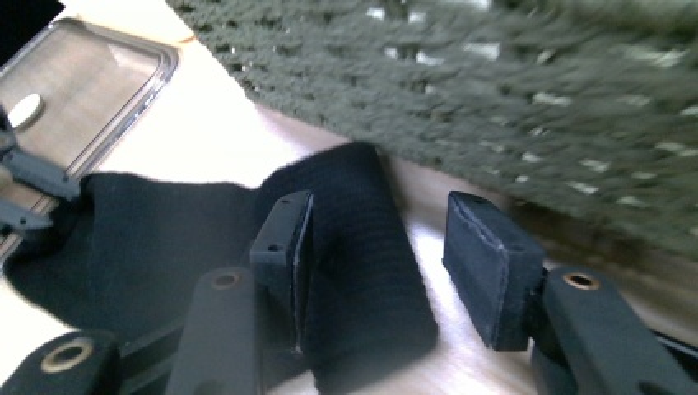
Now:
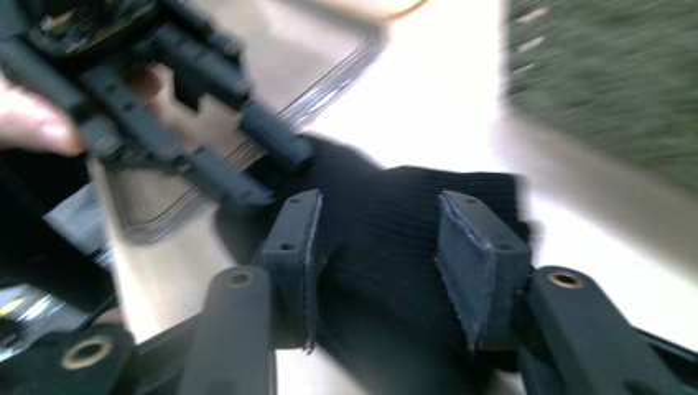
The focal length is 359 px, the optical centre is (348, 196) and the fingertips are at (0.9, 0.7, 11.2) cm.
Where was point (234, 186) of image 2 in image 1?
[9, 216]
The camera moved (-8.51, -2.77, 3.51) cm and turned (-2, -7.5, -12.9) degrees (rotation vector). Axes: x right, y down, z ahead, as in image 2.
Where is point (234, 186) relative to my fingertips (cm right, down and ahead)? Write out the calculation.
Same point in image 1: (9, 216)
Lens distortion: small
Without the rotation = (9, 216) rotated by (2, 7.5, 12.9) degrees = (93, 139)
Shift in x = 93 − 234 = -141 px
Pixels from centre = 93 − 348 = -255 px
Depth = (focal length × move right − pixels from centre × move ahead) / shift = (359 × (-8.51) − (-255) × 3.51) / (-141) = (-3055.09 − (-895.05)) / (-141) = -2160.04 / (-141) = 15.3 cm
Right of the camera = (x − centre x) × depth / focal length = (234 − 348) × 15.3 / 359 = -4.9 cm
Down from the camera = (y − centre y) × depth / focal length = (186 − 196) × 15.3 / 359 = -0.4 cm
From the fingertips = (right, down, depth) − fingertips = (-4.9, -0.4, 15.3) − (0.9, 0.7, 11.2) = (-5.8, -1.1, 4.1) cm
Between the fingers? no
